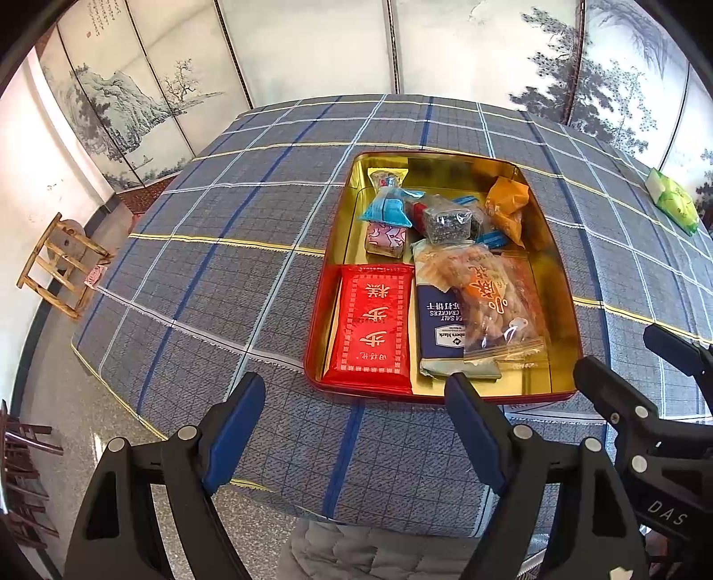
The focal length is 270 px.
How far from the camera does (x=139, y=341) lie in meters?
0.235

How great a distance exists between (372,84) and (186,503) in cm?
87.4

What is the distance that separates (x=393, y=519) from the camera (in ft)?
0.453

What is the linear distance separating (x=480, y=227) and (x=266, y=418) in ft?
0.792

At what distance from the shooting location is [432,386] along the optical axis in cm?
17.8

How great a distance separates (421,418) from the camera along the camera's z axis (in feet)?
0.566

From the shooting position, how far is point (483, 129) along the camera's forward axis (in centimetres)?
36.7

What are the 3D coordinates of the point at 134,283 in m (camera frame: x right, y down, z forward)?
(-0.300, -0.027, 0.285)

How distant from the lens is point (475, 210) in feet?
0.753

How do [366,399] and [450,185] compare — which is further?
[450,185]

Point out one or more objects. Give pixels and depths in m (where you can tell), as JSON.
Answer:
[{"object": "grey cushion", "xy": [369, 553]}, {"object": "wooden stool", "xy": [60, 263]}, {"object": "red packet", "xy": [372, 323], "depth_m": 0.197}, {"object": "navy cracker pack", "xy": [439, 321], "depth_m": 0.187}, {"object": "green snack bag", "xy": [672, 200]}, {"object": "orange packet", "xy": [506, 207], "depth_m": 0.215}]

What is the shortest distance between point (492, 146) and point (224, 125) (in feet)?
3.227

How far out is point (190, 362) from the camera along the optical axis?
0.216 metres

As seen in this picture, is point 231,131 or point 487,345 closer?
point 487,345

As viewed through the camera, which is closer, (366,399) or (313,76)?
(366,399)

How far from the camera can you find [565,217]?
0.249 metres

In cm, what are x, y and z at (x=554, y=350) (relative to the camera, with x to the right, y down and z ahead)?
(15.0, 3.5, 16.4)
